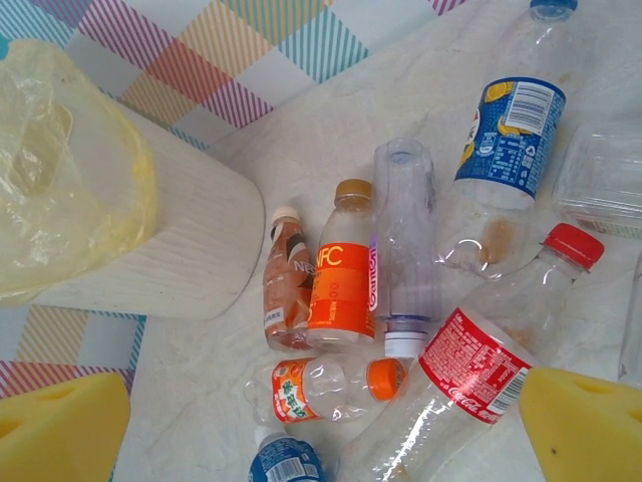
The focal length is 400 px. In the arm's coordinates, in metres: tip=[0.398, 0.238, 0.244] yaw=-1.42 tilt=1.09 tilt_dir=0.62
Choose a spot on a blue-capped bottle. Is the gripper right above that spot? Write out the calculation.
Blue-capped bottle: at (485, 220)
Going straight down, the gripper lands at: (563, 415)
Error right in the picture ≈ -0.006 m
Error up in the picture ≈ 0.120 m
Picture right, in the arm's axes = (cos(yaw), sin(yaw)) = (cos(-1.42), sin(-1.42)) = (0.150, -0.989)
Picture up, in the arm's axes = (-sin(yaw), cos(yaw)) = (0.989, 0.150)
Move = error right · picture right + error up · picture up = -0.006 · (0.150, -0.989) + 0.120 · (0.989, 0.150) = (0.118, 0.024) m
Target = tip + move = (0.398, 0.238) + (0.118, 0.024) = (0.516, 0.262) m
Distance to move = √(0.118² + 0.024²) = 0.120 m
Lined up (within 0.02 m)? 0.120 ≥ 0.02, so no
